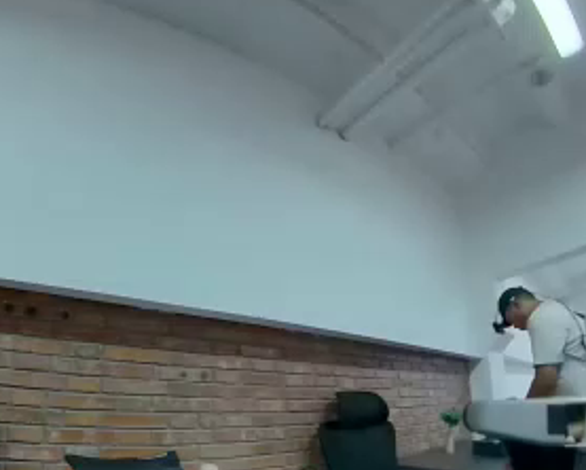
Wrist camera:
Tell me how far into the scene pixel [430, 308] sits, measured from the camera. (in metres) It's roughly 2.124 metres from the lens.
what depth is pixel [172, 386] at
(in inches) Approximately 38.4 inches.
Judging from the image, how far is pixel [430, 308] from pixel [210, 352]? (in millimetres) Just about 1594 millimetres.
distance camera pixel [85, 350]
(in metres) Its depth is about 0.846 metres.
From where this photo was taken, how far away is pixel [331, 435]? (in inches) Looks like 47.3 inches.
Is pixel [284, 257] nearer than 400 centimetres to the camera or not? Yep
